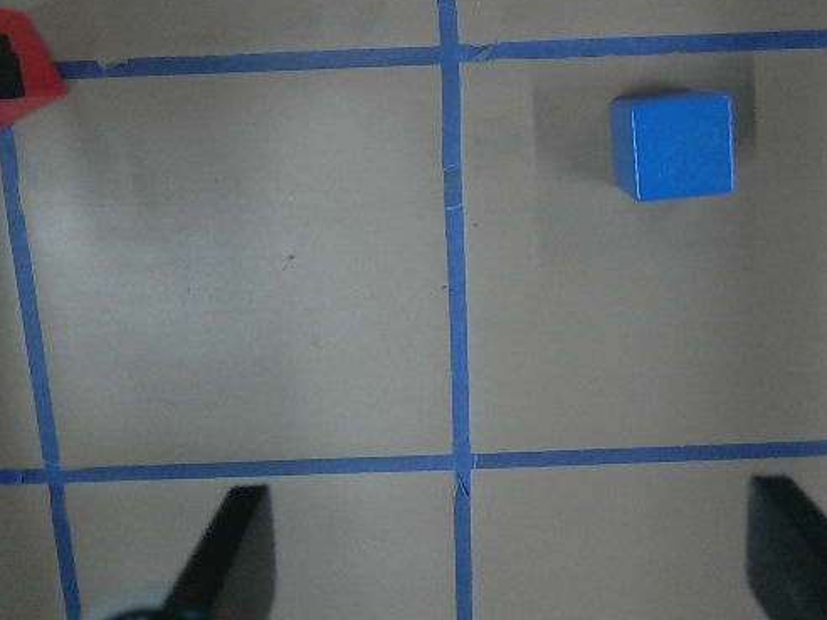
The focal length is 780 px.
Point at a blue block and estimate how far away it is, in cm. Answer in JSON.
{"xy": [673, 148], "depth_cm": 38.3}
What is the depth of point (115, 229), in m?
0.439
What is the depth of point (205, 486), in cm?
46.9
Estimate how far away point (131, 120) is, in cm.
42.8
